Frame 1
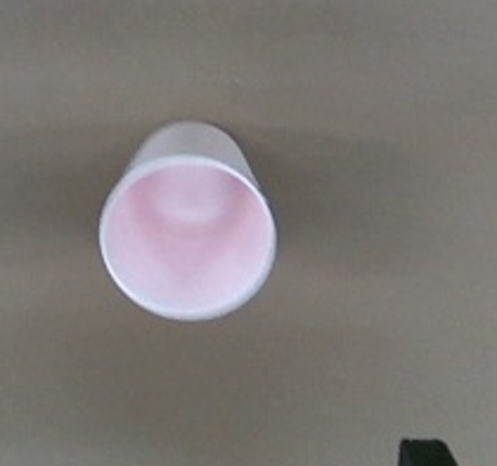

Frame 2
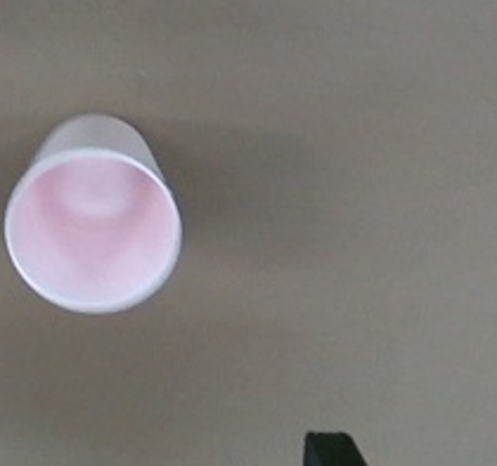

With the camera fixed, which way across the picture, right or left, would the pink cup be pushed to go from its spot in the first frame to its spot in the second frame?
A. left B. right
A
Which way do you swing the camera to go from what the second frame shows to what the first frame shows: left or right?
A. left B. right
A
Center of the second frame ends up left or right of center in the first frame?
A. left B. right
B
